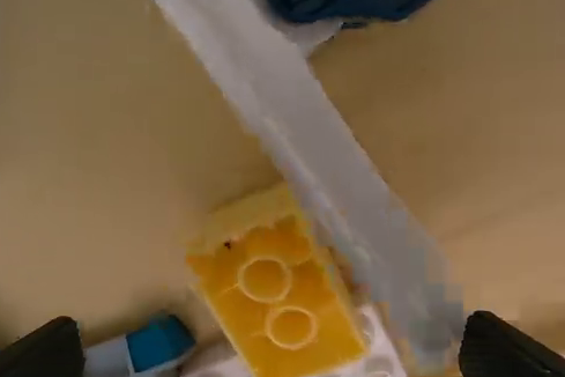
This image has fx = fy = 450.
### Under 1 cm from my fingertips to the yellow block?
no

